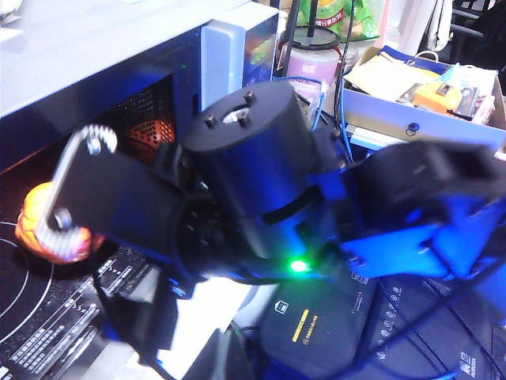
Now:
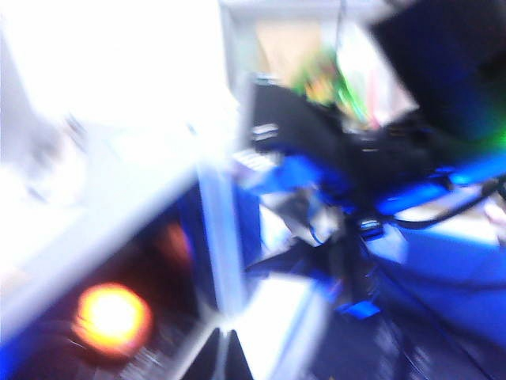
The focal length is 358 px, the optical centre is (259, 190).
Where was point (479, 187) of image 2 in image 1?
moved
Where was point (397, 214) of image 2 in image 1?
moved
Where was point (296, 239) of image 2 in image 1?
moved
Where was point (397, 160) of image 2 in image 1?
moved
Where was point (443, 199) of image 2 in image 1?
moved
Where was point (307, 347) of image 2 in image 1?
hidden
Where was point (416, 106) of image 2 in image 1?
moved
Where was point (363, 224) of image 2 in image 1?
moved
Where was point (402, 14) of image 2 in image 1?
moved
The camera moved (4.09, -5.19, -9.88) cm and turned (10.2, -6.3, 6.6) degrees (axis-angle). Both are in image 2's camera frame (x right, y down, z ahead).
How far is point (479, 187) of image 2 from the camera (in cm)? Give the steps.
In image 1: it moved, so can't triangulate
Depth ≈ 18.9 cm
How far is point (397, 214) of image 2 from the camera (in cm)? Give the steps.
In image 1: it moved, so can't triangulate
Depth ≈ 21.6 cm
